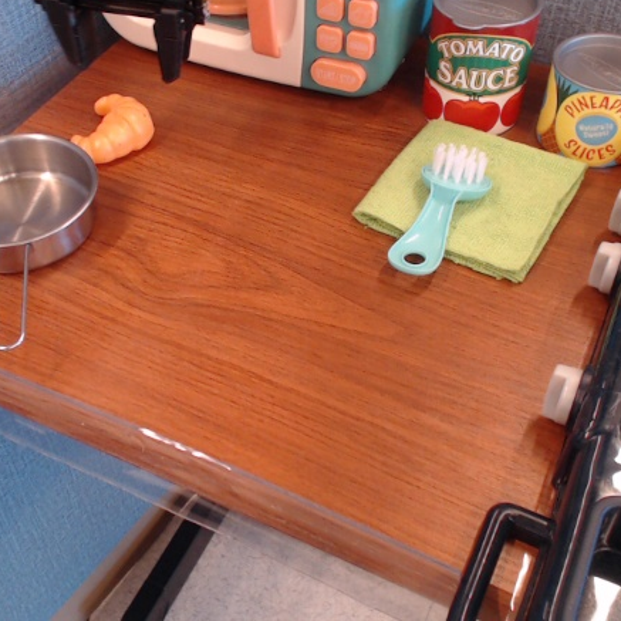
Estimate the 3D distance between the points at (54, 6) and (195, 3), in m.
0.080
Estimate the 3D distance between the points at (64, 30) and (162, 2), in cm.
6.1
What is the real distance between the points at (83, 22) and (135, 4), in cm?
4.4
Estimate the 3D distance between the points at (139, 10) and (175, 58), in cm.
3.2
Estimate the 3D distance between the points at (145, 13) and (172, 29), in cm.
2.1
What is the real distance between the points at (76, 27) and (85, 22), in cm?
1.5
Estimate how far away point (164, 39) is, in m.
0.483
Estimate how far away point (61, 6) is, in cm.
48.1
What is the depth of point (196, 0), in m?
0.474
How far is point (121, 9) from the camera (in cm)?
48.5
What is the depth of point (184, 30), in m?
0.483
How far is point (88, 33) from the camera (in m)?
0.518
